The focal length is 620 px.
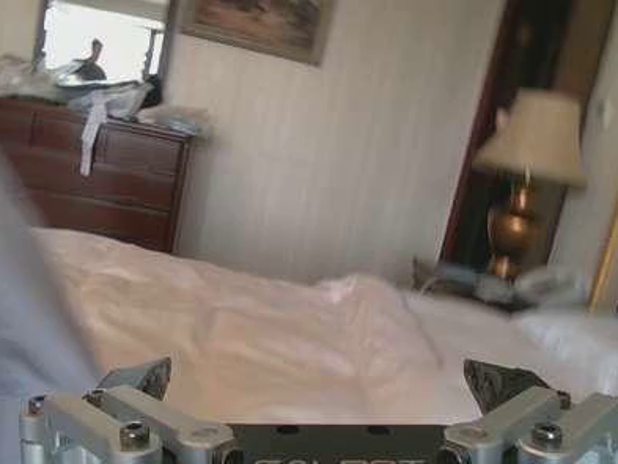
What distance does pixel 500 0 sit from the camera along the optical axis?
3.602 meters

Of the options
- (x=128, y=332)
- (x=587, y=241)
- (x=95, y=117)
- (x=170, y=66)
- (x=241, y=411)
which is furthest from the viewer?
(x=170, y=66)

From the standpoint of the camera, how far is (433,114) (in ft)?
12.067

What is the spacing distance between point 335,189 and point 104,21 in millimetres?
1606

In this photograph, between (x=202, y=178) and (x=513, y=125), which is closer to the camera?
(x=513, y=125)

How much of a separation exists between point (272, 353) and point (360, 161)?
8.732 feet

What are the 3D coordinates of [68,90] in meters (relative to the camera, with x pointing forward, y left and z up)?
(3.015, 1.199, 0.706)

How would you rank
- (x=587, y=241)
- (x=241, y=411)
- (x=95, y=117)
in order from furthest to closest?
(x=95, y=117)
(x=587, y=241)
(x=241, y=411)

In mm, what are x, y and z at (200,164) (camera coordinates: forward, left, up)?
(3569, 634, 394)

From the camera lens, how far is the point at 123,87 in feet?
10.034

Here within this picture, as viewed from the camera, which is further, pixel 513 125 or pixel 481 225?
pixel 481 225

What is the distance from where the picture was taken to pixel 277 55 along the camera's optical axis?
11.497 ft

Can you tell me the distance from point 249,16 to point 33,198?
1531mm

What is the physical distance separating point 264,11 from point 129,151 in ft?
3.732

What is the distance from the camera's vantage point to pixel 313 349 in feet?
3.880

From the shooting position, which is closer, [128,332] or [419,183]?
[128,332]

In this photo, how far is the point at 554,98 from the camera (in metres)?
2.308

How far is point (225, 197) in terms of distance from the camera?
362.3cm

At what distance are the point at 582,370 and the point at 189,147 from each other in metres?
2.148

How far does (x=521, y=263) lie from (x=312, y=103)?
162.8cm

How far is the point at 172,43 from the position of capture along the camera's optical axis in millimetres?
3416

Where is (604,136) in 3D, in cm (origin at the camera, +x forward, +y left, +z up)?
(238.8, -113.1, 36.9)

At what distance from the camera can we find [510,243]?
2430 millimetres
